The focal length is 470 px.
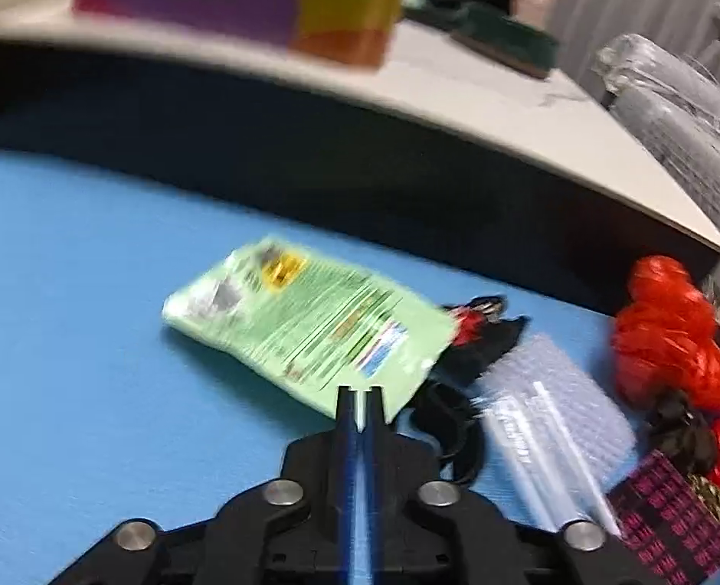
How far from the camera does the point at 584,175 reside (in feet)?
0.859

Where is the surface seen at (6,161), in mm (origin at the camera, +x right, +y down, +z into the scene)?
(-265, -96, 271)

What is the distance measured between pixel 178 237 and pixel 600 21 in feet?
7.064

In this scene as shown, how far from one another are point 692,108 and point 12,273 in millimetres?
1900

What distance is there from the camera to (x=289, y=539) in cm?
7.1

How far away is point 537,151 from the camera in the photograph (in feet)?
0.866

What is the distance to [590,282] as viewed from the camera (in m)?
0.308

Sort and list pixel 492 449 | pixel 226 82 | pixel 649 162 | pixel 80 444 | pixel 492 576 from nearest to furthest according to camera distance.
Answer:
pixel 492 576, pixel 80 444, pixel 492 449, pixel 226 82, pixel 649 162

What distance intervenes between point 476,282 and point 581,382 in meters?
0.104

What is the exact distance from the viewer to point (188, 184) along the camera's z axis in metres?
0.292

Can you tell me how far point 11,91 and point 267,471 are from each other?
1.030 feet

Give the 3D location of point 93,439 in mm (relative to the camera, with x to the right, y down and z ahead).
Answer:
(-108, 60, 164)

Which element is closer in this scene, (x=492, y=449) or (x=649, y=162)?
(x=492, y=449)

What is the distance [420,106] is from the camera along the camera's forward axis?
0.844ft

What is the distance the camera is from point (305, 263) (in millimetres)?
251

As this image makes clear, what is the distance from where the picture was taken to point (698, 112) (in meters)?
1.306

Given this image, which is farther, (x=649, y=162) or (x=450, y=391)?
(x=649, y=162)

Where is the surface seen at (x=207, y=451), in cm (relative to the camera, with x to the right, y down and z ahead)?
(-6.2, 6.5, 17.8)

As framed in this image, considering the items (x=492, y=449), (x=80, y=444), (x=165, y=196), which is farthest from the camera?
(x=165, y=196)

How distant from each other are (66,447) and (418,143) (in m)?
0.237

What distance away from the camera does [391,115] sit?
0.825 feet

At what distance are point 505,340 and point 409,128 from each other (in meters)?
0.129

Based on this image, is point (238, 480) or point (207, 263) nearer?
point (238, 480)
